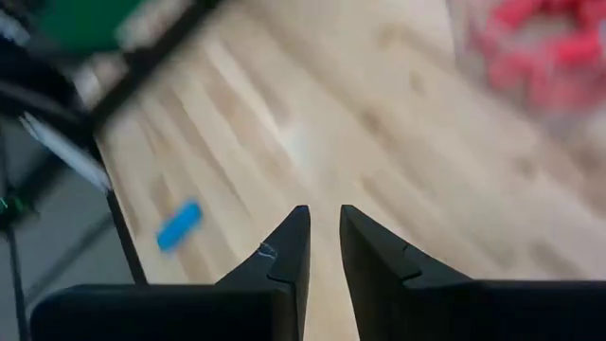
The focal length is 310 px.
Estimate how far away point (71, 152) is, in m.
0.514
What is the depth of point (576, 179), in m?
0.273
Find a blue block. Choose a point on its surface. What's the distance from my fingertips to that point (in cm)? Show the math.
Where the fingertips would meet: pixel (331, 220), depth ≈ 10.9 cm
Blue block: pixel (180, 227), depth ≈ 42.6 cm
Forward = object depth − fingertip depth = 42.6 − 10.9 = 31.7 cm
Right of the fingertips ≈ -17.8 cm
Down from the fingertips ≈ 6.4 cm
Straight-line distance = √(forward² + right² + down²) = √(31.7² + (-17.8)² + 6.4²) = 36.9 cm
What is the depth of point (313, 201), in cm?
36.9
